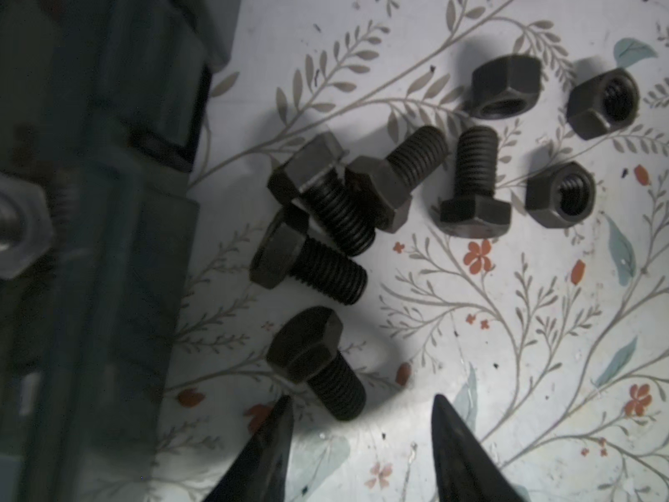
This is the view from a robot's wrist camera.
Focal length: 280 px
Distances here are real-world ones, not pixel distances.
(1) How far would I have to move to get from the spot at (254, 348) to the spot at (286, 82) in a straight line?
Solution: 3 in
(2) How far is the spot at (286, 82) from me, looking through this camera?
Solution: 4 in
(3) Not the pixel distance, the real one: how far is the spot at (295, 205) from the spot at (612, 170)?
Solution: 5 in
